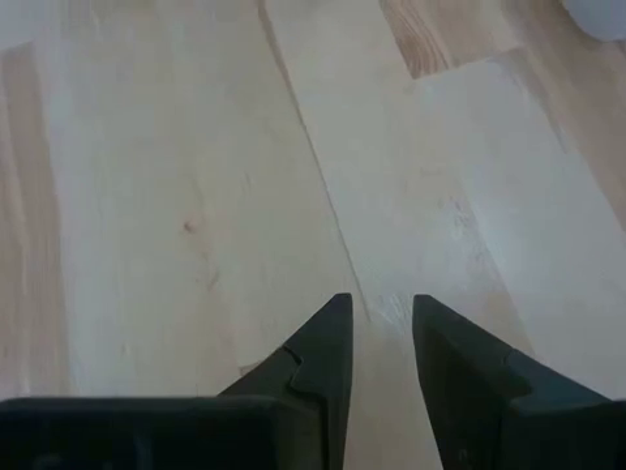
Estimate how far from the lens the surface at (x=128, y=183) is. Round it. Write numbers in words.
=> Sixteen centimetres.
Please determine whether the surface at (x=481, y=449) is closer to the camera than the surface at (x=257, y=186). Yes or no?
=> Yes.
depth check: the surface at (x=134, y=39) vs the surface at (x=69, y=372), which is farther
=> The surface at (x=134, y=39).
What's the depth of the surface at (x=277, y=257) in this frame? Round it. Write numbers in words.
=> Fourteen centimetres.
